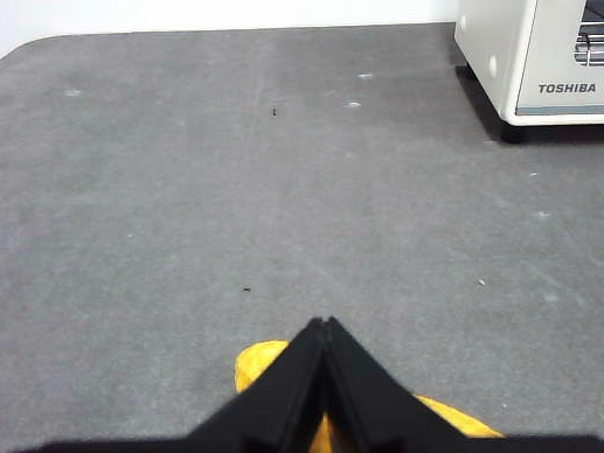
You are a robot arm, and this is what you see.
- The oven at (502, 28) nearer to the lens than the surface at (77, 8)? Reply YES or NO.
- YES.
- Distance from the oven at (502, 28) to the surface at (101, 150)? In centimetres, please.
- distance from the surface at (101, 150) to the oven at (502, 28) is roughly 32.9 centimetres
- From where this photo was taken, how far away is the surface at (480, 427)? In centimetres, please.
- The surface at (480, 427) appears at a camera distance of 18.3 centimetres.
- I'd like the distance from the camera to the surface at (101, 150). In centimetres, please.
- In this image, the depth of the surface at (101, 150) is roughly 43.9 centimetres.
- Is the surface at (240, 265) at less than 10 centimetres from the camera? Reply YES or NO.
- NO.
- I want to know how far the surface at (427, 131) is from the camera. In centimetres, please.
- Relative to the camera, the surface at (427, 131) sits at a depth of 44.0 centimetres.
